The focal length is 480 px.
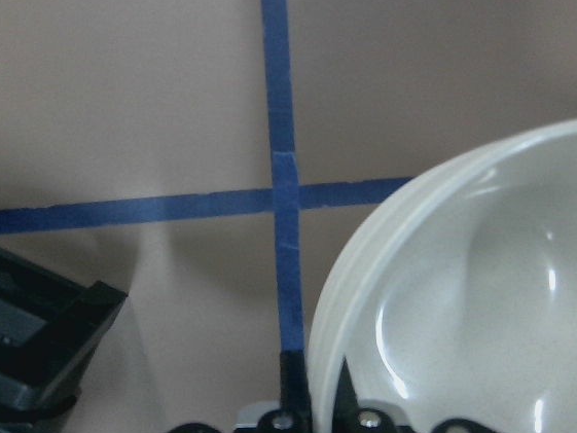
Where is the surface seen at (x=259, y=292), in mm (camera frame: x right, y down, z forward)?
(-12, 33, 206)

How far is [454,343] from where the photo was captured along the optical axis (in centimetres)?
18.5

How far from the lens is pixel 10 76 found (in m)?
0.185

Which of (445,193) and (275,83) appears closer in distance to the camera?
(445,193)

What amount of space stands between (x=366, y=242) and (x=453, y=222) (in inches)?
1.71

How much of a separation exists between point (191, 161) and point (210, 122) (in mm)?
18

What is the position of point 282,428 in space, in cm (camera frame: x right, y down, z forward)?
(-0.1, 4.9, 11.1)

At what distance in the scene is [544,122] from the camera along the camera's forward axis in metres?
0.206

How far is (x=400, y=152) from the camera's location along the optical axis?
7.93 inches

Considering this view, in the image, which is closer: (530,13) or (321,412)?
(321,412)

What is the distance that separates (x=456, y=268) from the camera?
18.3 cm

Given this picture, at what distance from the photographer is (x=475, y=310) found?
185 mm

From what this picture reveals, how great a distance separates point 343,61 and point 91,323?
14.4cm

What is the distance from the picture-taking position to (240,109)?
0.633ft

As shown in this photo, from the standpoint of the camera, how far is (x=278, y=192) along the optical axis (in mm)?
200

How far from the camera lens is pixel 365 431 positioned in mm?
110

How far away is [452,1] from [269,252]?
0.127 m

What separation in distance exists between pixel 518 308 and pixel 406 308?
42 millimetres

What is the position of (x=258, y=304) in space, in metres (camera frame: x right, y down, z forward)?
(-0.013, 0.038, 0.207)

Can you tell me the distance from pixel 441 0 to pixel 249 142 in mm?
96

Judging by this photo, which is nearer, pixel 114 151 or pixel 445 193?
pixel 445 193
